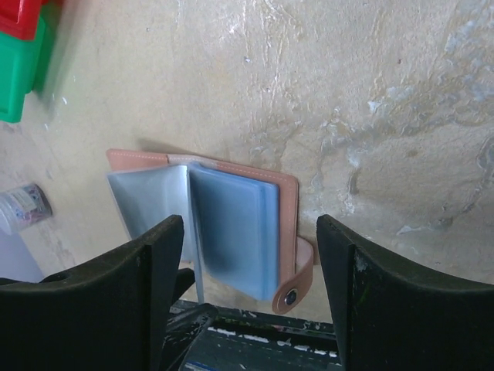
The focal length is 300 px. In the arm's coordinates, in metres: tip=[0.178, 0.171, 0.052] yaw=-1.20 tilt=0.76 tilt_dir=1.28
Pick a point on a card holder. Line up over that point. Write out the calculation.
Card holder: at (296, 251)
Where the gripper would land: (292, 191)
Error right in the image: about 0.005 m
Error up in the image: about -0.043 m
Image right, in the arm's axes = (cos(yaw), sin(yaw)) = (cos(-1.20), sin(-1.20)) = (0.362, -0.932)
Image up, in the arm's axes = (-sin(yaw), cos(yaw)) = (0.932, 0.362)
Move = error right * image right + error up * image up = 0.005 * (0.362, -0.932) + (-0.043) * (0.932, 0.362) = (-0.038, -0.020) m
Target = tip + move = (0.178, 0.171) + (-0.038, -0.020) = (0.140, 0.151) m
Length of the move = sqrt((-0.038)^2 + (-0.020)^2) = 0.043 m
Lined up before the move (within 0.02 m)? 0.043 >= 0.02, so no
